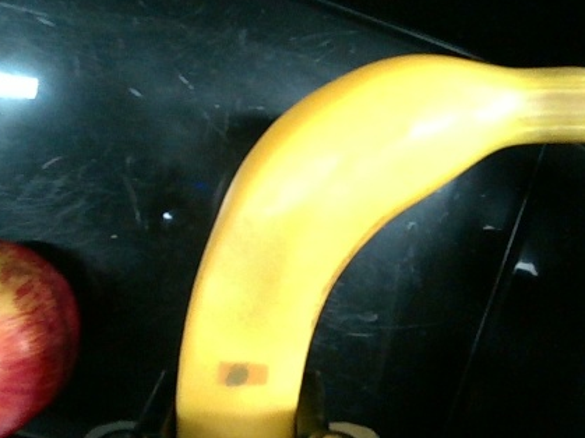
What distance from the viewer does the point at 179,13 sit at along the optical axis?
0.219 m

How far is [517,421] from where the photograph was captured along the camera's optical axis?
0.211m

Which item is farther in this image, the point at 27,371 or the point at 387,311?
the point at 387,311

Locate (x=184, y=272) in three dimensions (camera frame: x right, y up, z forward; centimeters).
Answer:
(-4.6, -2.3, 22.9)

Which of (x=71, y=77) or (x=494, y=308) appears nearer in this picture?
(x=71, y=77)

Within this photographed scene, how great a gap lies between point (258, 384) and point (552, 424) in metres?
0.124

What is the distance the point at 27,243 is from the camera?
0.219 metres

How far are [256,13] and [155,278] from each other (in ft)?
0.389

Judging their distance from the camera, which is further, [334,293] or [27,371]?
[334,293]

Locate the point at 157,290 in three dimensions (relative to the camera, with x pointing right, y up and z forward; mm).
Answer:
(-58, -31, 228)

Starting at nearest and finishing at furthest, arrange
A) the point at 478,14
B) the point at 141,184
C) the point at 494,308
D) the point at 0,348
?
the point at 0,348
the point at 478,14
the point at 141,184
the point at 494,308

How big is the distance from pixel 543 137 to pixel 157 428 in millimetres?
121

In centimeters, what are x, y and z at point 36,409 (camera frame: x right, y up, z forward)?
(-8.4, -6.3, 17.4)

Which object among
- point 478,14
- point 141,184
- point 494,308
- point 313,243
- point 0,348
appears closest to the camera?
point 313,243

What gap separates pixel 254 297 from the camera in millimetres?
128

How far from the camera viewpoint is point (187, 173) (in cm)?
22.6

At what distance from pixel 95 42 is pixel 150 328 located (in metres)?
0.121

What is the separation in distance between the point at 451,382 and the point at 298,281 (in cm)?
15.2

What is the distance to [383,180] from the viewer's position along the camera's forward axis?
130 millimetres

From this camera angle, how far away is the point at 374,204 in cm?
13.2

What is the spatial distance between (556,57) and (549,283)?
0.289 ft

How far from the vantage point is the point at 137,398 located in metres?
0.230

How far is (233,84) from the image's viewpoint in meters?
0.225
